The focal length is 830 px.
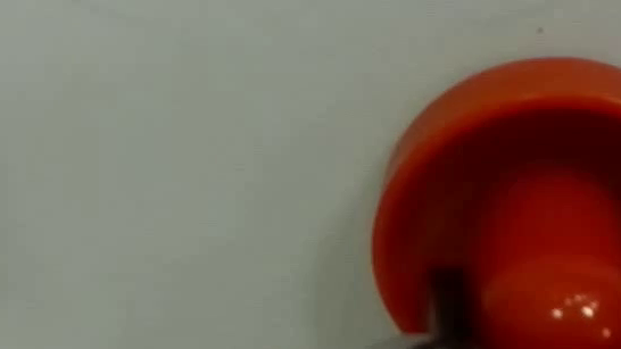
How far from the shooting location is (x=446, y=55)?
0.168 m

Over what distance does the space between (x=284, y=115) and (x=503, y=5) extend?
0.172 ft

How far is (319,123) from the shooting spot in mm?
183

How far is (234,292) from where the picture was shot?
209mm

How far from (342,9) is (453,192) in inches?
1.70

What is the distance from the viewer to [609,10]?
0.512 ft

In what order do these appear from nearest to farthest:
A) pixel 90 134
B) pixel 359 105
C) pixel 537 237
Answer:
pixel 537 237 < pixel 359 105 < pixel 90 134

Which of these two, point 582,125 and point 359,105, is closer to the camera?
point 582,125

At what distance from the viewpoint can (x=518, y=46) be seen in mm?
164

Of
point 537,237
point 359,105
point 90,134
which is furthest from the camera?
point 90,134

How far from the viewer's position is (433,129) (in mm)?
158

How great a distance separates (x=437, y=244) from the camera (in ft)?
0.550

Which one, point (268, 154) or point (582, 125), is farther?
point (268, 154)

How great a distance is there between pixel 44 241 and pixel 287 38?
87 millimetres

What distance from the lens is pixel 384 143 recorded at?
18.1 centimetres

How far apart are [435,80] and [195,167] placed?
0.197 ft

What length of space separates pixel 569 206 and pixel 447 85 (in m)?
0.039

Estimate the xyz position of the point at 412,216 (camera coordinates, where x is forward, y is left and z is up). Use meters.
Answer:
(0.164, -0.020, -0.008)

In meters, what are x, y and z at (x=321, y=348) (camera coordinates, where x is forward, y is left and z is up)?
(0.210, -0.003, -0.044)

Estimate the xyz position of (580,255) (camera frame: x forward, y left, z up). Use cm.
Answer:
(13.6, -4.5, -1.4)

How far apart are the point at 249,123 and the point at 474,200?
0.178 ft

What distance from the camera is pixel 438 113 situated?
16.3 centimetres
